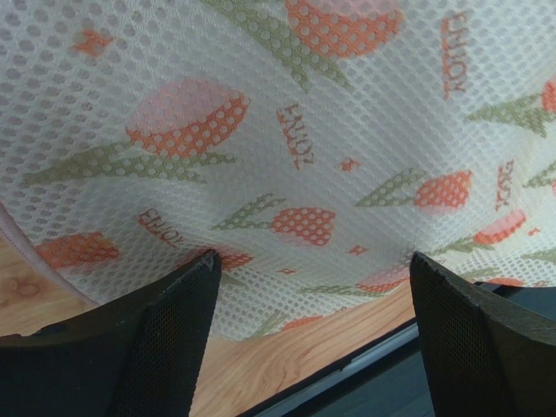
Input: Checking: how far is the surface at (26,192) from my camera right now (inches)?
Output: 4.4
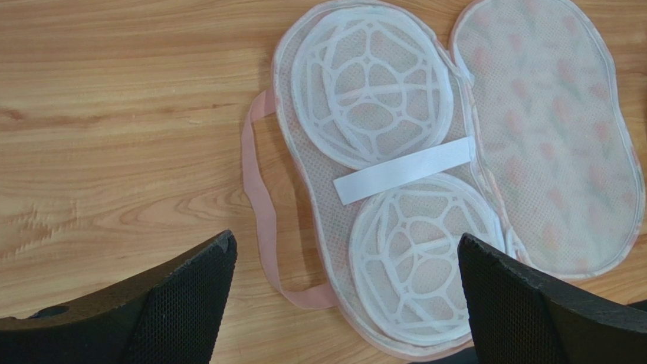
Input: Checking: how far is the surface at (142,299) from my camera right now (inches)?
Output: 3.3
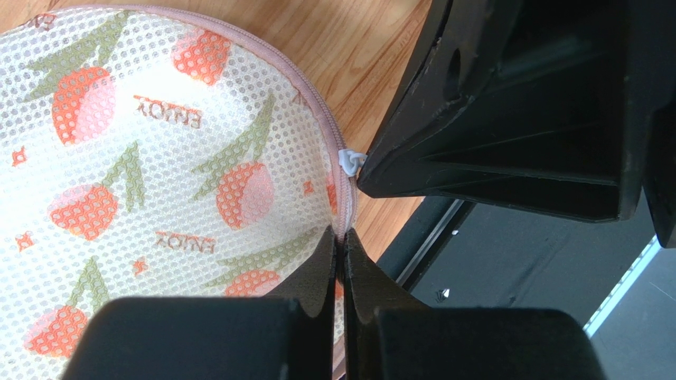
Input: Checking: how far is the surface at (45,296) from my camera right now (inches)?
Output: 5.9
